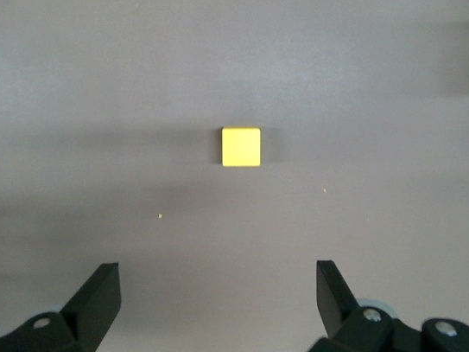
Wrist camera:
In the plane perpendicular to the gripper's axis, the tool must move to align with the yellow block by 1.4 cm right and 2.1 cm up.
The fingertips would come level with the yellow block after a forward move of 27.7 cm.
